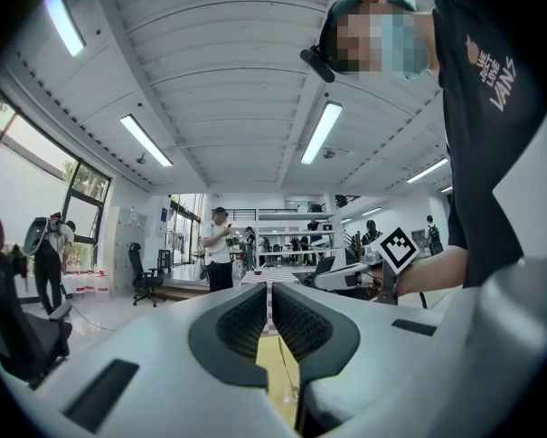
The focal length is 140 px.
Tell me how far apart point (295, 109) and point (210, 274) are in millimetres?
2821

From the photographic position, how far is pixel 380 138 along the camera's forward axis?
214.7 centimetres

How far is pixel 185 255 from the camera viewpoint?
18.312 ft

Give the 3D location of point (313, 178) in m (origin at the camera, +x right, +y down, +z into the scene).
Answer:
(1.183, -1.191, 3.875)

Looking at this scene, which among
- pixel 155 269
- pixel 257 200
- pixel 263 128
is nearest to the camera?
pixel 263 128

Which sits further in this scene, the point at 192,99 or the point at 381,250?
the point at 192,99

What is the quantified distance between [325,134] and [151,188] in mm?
4927

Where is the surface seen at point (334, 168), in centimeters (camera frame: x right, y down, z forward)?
(164.1, -133.0, 334.2)

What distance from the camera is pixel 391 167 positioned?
3.037 meters

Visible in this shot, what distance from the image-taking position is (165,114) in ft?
4.567

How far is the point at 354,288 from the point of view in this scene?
213 mm

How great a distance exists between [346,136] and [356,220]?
4906 millimetres

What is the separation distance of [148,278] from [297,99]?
4041 mm

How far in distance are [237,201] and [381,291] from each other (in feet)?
19.485

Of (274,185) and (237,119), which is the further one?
(274,185)

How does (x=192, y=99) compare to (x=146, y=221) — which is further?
(x=146, y=221)

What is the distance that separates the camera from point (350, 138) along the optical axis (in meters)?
2.239

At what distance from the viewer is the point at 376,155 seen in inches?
102.11

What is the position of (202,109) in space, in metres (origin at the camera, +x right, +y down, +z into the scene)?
(-1.021, -1.597, 1.526)

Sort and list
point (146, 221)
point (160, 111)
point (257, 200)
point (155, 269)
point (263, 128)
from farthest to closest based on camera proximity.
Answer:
point (257, 200) > point (146, 221) > point (155, 269) > point (263, 128) > point (160, 111)

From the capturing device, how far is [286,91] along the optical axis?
1.414 m

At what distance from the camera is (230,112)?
5.473 ft

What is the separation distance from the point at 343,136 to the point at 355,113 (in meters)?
0.541
